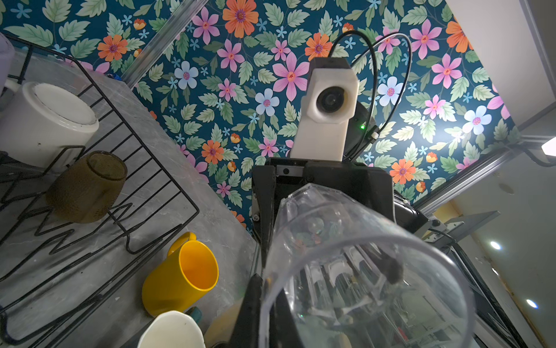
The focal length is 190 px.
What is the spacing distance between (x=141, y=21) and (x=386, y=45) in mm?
773

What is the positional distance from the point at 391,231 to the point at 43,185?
439 mm

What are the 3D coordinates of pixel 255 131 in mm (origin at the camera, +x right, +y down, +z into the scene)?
(-43, -156, 729)

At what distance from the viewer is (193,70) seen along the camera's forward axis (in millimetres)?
696

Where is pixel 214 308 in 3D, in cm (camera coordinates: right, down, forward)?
(-11.1, 26.1, 41.2)

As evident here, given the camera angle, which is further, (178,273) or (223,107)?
(223,107)

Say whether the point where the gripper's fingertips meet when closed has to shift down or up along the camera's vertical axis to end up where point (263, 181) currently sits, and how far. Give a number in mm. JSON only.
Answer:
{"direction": "up", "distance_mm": 46}

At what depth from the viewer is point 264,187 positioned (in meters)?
0.161

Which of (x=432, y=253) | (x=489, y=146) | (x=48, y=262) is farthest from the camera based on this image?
(x=489, y=146)

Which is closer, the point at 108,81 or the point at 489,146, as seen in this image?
the point at 108,81

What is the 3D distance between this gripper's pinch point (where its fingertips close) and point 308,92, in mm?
124

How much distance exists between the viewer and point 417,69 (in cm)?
64.6

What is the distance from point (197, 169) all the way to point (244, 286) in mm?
450

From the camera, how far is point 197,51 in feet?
2.236

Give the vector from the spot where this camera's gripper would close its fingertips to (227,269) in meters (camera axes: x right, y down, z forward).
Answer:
(-0.105, 0.183, 0.426)

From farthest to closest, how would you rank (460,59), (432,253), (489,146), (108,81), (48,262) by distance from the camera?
(489,146) > (460,59) > (108,81) > (48,262) > (432,253)

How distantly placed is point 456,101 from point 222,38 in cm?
82.3

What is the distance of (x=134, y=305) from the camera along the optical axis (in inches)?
11.67

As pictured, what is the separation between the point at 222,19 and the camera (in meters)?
0.655

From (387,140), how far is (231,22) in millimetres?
666

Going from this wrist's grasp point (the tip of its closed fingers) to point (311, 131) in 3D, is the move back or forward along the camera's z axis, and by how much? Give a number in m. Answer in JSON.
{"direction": "forward", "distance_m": 0.079}

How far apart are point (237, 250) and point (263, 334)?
1.903 feet

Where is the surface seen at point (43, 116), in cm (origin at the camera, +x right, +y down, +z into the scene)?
(-27.9, -7.1, 24.1)

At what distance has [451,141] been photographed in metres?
0.687

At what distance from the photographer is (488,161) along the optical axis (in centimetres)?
67.7

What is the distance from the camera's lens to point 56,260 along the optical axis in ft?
0.828
